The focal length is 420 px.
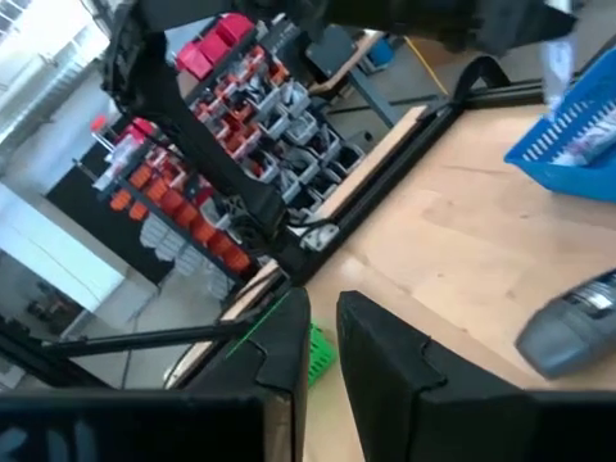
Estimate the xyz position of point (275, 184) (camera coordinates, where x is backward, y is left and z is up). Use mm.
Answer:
(-2285, 185, 257)

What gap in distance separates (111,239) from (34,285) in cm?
102.4

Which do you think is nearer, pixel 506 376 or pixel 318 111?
pixel 506 376

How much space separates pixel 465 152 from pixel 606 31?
7.090 feet

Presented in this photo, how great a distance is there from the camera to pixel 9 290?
421.1 centimetres

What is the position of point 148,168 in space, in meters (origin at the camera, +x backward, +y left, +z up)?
(-2.382, 0.942, 0.366)

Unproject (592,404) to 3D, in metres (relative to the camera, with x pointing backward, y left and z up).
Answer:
(-0.036, -0.024, -0.015)

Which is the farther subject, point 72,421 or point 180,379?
point 180,379

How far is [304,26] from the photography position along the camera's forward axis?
36.7cm

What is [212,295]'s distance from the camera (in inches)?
116.86

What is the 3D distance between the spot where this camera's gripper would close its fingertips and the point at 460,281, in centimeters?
36.1

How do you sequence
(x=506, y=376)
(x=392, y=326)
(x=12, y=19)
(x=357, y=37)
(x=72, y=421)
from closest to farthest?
(x=72, y=421) → (x=392, y=326) → (x=506, y=376) → (x=357, y=37) → (x=12, y=19)

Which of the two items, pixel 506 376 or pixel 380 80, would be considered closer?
pixel 506 376

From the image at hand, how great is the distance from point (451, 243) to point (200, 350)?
46.2 cm

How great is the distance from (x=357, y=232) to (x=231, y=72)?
5.658 ft

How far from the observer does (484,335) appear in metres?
0.370

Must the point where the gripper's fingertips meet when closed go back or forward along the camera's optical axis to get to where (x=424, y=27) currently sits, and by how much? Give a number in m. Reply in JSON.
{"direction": "forward", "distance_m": 0.236}

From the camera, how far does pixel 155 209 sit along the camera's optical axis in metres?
2.458

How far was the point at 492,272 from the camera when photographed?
1.358 feet

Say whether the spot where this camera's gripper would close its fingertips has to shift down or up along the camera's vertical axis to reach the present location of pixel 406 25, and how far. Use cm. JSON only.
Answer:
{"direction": "up", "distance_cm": 18.8}

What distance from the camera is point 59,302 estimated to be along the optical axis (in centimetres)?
438.8

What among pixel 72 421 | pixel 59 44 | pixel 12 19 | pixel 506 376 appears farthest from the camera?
pixel 59 44

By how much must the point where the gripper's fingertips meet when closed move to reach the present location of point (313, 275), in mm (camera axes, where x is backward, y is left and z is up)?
(-557, -5, -52)

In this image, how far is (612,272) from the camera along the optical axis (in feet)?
0.990

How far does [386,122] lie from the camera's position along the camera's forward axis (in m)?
2.645

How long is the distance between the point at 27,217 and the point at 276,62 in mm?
3491

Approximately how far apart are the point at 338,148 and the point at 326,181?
19.6cm
